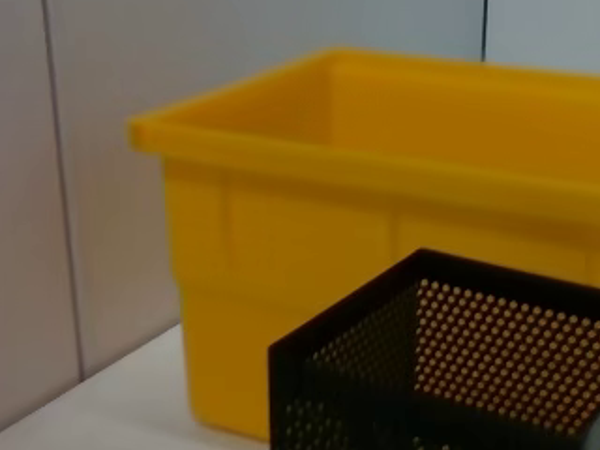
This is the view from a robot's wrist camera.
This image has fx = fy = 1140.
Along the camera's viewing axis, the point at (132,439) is 41.9 cm out.
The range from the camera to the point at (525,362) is 28.2 cm.
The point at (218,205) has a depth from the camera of 37.6 cm.
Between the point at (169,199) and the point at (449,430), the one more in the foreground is the point at (449,430).
